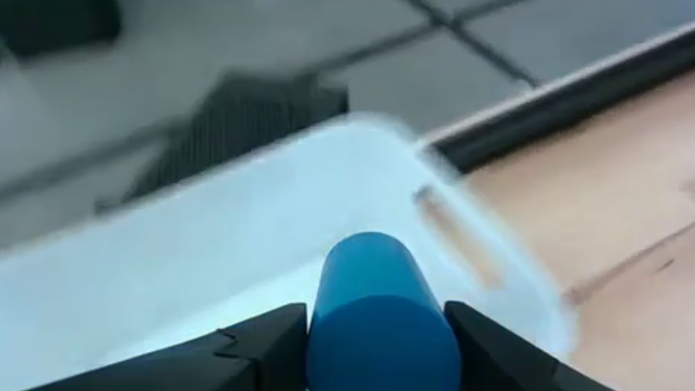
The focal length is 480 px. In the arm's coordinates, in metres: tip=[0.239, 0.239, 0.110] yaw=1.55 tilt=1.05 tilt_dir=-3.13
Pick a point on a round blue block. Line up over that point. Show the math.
Round blue block: at (383, 356)
Going straight down, the gripper lands at: (371, 328)
Gap right in the image ≈ 0.001 m
Gap up in the image ≈ -0.015 m
Image right, in the arm's axes = (cos(yaw), sin(yaw)) = (cos(1.55), sin(1.55)) = (0.021, 1.000)
Image up, in the arm's axes = (-sin(yaw), cos(yaw)) = (-1.000, 0.021)
Move = gap right × image right + gap up × image up = 0.001 × (0.021, 1.000) + (-0.015) × (-1.000, 0.021) = (0.015, 0.001) m
Goal = tip + move = (0.239, 0.239) + (0.015, 0.001) = (0.254, 0.240) m
Length of the move = √(0.015² + 0.001²) = 0.015 m
Lined up before the move (within 0.02 m)? 0.015 < 0.02, so yes
